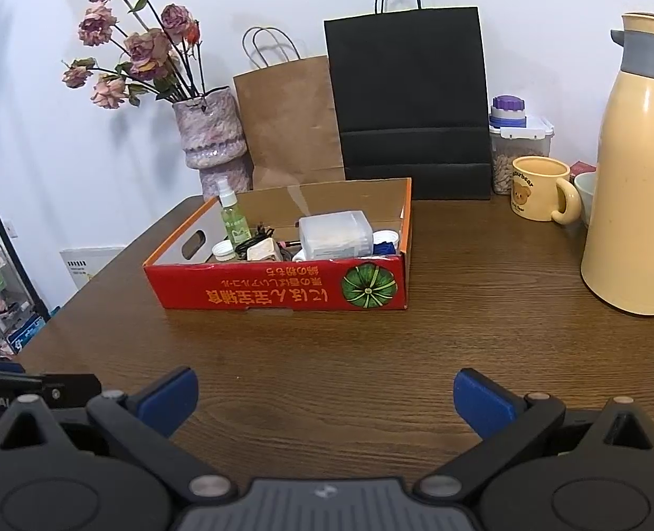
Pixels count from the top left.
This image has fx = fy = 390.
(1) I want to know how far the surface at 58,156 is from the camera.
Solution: 40.0 inches
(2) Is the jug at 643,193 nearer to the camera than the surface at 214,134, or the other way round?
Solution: the jug at 643,193
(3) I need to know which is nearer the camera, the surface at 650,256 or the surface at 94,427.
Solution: the surface at 94,427
